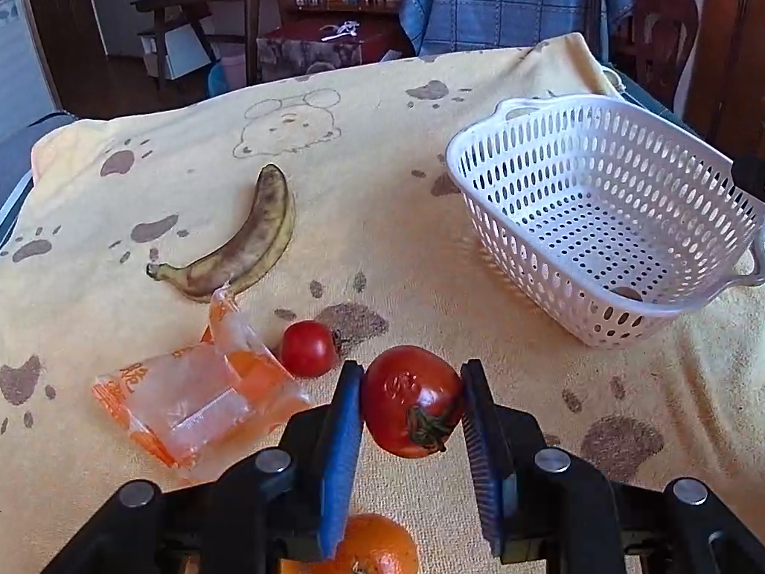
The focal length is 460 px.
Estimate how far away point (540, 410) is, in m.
0.211
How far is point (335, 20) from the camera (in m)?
1.560
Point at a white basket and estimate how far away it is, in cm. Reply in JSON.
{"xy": [608, 214], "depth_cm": 31.1}
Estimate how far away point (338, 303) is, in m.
0.266
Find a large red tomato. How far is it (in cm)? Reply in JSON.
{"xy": [409, 388], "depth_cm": 11.0}
